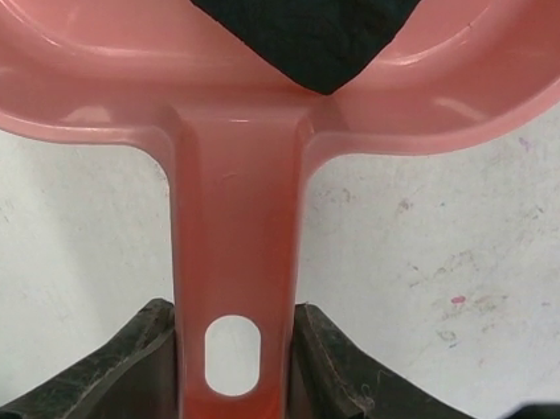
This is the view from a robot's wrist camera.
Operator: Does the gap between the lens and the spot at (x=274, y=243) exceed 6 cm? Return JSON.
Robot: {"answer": true}
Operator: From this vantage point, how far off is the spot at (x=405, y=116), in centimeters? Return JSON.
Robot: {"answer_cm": 12.1}
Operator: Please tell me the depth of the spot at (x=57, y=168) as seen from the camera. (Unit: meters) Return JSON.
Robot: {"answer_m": 0.182}
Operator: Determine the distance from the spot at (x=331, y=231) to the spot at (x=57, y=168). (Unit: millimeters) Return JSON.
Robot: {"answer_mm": 95}
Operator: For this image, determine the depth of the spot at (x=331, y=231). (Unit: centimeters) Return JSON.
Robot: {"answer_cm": 20.4}
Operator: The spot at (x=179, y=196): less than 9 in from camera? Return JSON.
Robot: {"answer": true}
